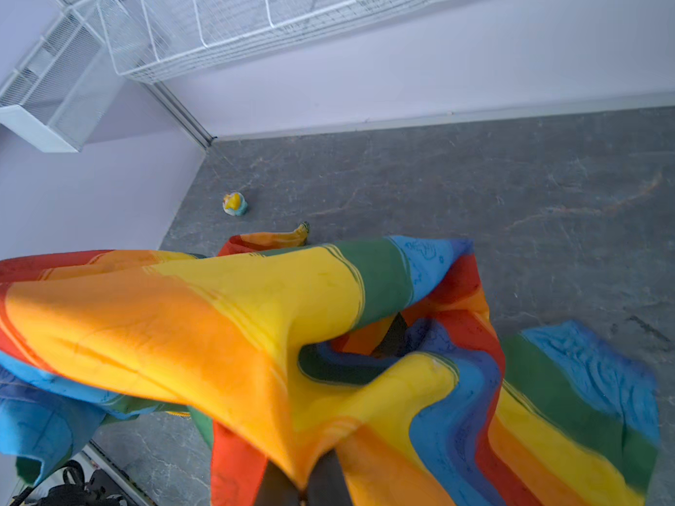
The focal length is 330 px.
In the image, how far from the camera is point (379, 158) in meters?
0.625

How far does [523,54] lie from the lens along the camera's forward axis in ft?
1.649

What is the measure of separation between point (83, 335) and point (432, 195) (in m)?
0.521

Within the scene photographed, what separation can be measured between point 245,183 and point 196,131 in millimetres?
282

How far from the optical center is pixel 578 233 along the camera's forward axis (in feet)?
1.476

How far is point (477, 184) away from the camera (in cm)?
52.9

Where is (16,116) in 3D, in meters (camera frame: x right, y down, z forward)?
(-0.528, -0.210, 0.469)

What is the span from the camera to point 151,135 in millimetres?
789

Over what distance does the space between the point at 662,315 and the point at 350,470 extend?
45.2cm

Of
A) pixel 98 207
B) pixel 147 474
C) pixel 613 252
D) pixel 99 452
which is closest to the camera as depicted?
pixel 613 252

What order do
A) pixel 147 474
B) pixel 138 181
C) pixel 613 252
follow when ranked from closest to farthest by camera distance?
pixel 613 252 → pixel 147 474 → pixel 138 181

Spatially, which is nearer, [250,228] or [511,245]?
[511,245]

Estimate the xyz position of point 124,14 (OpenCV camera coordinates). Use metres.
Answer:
(-0.406, -0.427, 0.563)

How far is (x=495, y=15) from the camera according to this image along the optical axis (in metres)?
0.468

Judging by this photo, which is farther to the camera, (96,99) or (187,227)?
(187,227)

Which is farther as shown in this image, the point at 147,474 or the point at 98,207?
the point at 98,207

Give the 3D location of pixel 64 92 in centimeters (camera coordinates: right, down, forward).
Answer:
(-46.7, -25.7, 49.6)

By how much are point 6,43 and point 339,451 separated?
851mm

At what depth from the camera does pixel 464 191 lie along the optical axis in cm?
53.2

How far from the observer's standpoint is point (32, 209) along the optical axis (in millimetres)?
586

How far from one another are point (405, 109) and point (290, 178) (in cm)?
26.1

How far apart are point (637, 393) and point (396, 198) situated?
0.358 m

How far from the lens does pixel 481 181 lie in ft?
1.736
